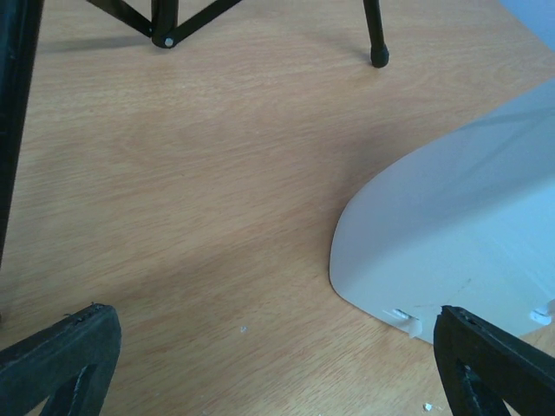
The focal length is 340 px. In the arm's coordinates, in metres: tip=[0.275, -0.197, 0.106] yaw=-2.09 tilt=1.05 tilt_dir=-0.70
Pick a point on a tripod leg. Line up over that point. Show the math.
Tripod leg: pixel (378, 49)
Where the gripper would land: (219, 369)
Gap right in the image ≈ 0.124 m
Gap up in the image ≈ 0.292 m
Image right, in the arm's axes = (cos(yaw), sin(yaw)) = (cos(-2.09), sin(-2.09)) = (-0.496, -0.868)
Image up, in the arm's axes = (-sin(yaw), cos(yaw)) = (0.868, -0.496)
Move = gap right * image right + gap up * image up = 0.124 * (-0.496, -0.868) + 0.292 * (0.868, -0.496) = (0.192, -0.252) m
Target = tip + move = (0.275, -0.197) + (0.192, -0.252) = (0.467, -0.449) m
Length of the move = sqrt(0.192^2 + (-0.252)^2) = 0.317 m
Lined up before the move (within 0.02 m)? 0.317 >= 0.02, so no
